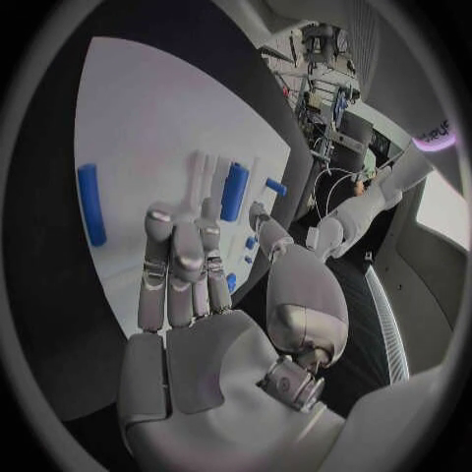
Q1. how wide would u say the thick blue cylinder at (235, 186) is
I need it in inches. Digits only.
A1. 1.0

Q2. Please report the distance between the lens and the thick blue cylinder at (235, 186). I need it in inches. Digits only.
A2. 6.2

